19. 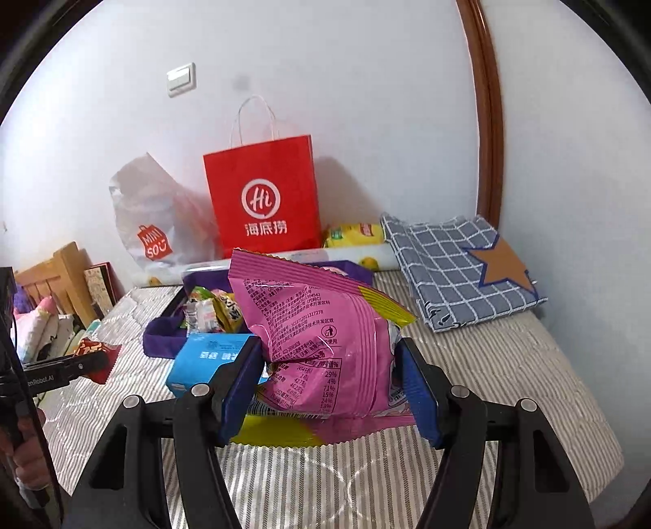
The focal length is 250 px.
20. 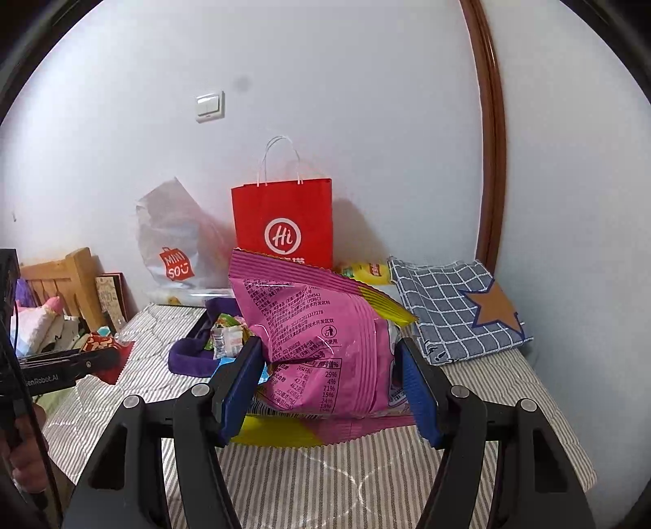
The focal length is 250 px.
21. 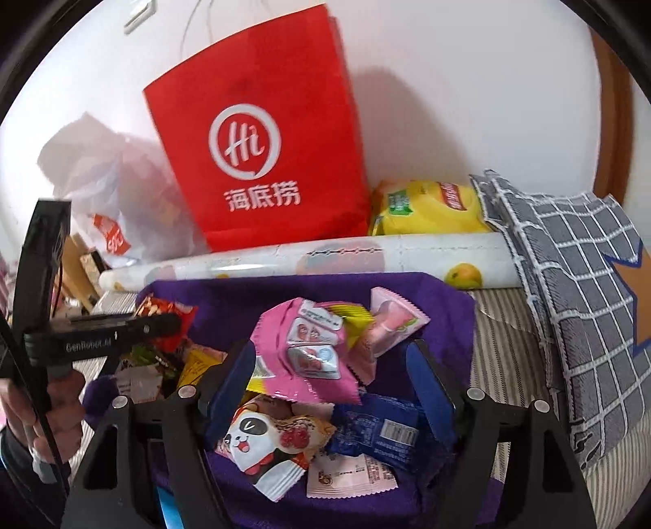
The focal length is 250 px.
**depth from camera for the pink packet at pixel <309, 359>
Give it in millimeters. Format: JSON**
{"estimate_mm": 127}

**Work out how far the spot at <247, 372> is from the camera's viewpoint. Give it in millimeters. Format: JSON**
{"estimate_mm": 95}

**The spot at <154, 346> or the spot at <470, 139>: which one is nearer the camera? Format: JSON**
{"estimate": "spot at <154, 346>"}

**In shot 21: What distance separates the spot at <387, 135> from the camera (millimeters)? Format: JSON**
{"estimate_mm": 303}

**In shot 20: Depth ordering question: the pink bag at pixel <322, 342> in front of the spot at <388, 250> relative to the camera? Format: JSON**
{"estimate": true}

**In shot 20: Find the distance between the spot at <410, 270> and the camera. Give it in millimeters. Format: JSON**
{"estimate_mm": 581}

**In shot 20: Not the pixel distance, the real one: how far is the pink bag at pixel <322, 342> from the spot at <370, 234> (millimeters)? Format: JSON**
{"estimate_mm": 602}

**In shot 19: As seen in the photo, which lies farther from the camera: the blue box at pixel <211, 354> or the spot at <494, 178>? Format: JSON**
{"estimate": "spot at <494, 178>"}

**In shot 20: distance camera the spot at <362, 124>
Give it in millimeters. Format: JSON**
{"estimate_mm": 557}

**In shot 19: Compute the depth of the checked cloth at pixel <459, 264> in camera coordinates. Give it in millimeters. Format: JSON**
{"estimate_mm": 431}

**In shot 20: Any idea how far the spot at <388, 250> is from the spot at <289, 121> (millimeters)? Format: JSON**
{"estimate_mm": 448}

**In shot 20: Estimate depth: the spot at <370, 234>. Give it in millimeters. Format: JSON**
{"estimate_mm": 676}

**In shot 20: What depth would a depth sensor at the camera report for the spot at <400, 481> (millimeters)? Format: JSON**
{"estimate_mm": 206}

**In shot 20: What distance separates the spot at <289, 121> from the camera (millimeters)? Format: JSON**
{"estimate_mm": 551}

